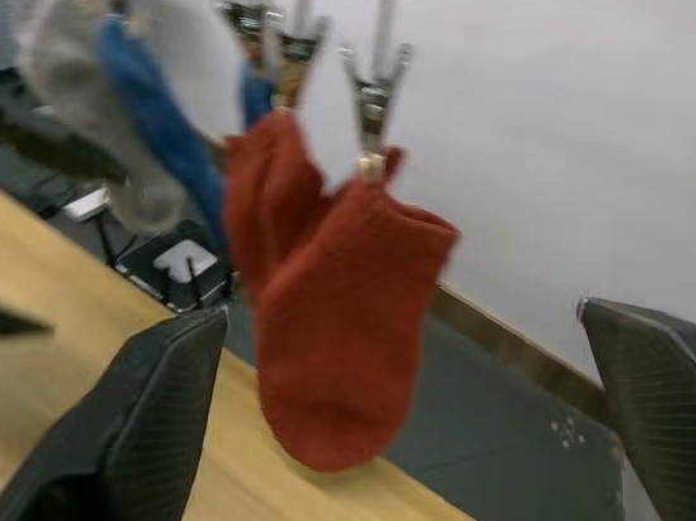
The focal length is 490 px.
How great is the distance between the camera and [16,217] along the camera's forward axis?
1.322ft

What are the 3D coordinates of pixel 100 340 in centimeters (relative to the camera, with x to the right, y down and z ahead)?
(-17.1, 5.5, 34.2)

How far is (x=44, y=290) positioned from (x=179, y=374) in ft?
1.14

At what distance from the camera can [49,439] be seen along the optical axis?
6.2 cm

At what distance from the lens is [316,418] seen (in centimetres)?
30.9

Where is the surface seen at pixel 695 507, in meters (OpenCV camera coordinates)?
(0.048, 0.034, 0.065)

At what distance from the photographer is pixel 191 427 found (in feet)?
0.26

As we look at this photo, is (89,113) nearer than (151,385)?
No

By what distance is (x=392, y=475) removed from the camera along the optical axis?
1.002ft

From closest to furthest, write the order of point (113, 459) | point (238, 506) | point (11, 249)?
point (113, 459) < point (238, 506) < point (11, 249)

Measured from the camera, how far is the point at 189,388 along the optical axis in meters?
0.08

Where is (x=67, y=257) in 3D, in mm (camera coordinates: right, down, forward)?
(-217, -2, 384)

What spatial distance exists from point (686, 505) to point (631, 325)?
0.093 ft

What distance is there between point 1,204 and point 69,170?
0.597ft

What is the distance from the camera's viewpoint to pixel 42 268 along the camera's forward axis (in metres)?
0.37

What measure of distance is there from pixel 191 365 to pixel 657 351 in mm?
74

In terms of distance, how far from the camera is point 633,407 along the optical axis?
0.263ft

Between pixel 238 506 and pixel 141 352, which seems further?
pixel 238 506

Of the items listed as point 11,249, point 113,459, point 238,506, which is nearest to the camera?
point 113,459

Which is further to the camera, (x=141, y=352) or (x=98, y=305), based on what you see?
(x=98, y=305)

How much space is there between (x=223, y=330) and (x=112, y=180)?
9.06 inches

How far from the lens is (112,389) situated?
68mm

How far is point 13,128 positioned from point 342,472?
269 mm
